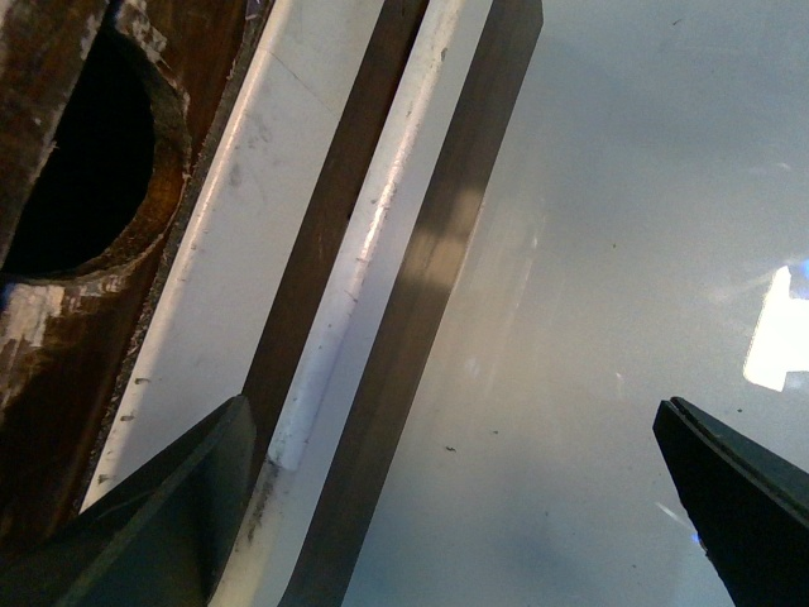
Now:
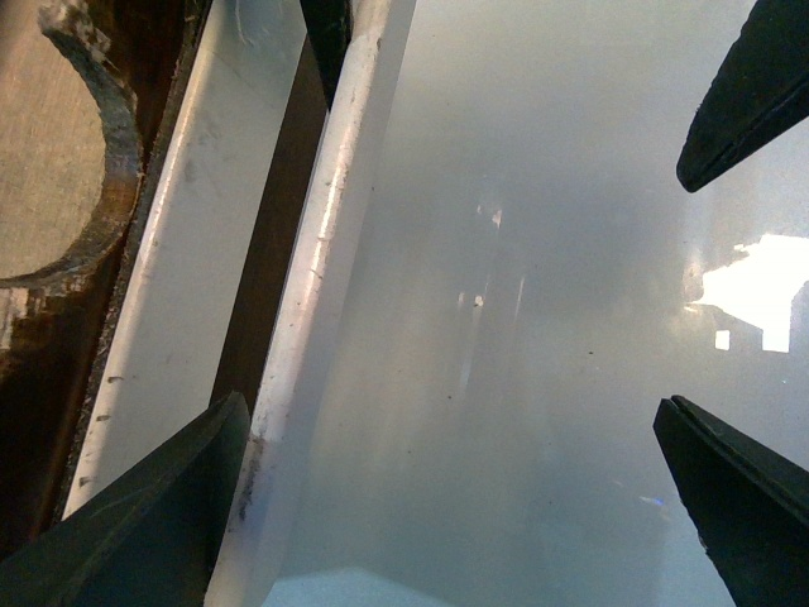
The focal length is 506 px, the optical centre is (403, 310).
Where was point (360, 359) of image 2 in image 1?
[589, 458]
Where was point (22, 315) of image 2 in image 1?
moved
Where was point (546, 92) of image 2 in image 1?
out of view
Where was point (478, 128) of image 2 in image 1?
[777, 201]
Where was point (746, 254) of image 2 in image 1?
out of view
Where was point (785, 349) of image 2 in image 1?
out of view
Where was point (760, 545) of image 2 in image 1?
on the gripper
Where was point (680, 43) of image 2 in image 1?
out of view
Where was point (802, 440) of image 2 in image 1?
out of view
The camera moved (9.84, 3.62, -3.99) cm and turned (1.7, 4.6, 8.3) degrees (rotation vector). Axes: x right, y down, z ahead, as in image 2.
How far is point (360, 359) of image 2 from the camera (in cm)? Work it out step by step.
In image 1: (589, 458)
Lens distortion: small
Corrected for the turn = (589, 458) rotated by (-1.7, -4.6, -8.3) degrees = (565, 445)
Parallax in x = 565 - 360 = 205 px
Pixels from centre = 565 - 403 = 162 px
Depth = (focal length * move right - pixels from centre * move ahead) / parallax = (506 * 9.84 - 162 * (-3.99)) / 205 = (4979.04 - (-646.38)) / 205 = 5625.42 / 205 = 27.4 cm
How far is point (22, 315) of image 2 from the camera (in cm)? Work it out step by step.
In image 1: it moved, so can't triangulate
Depth ~ 7.3 cm
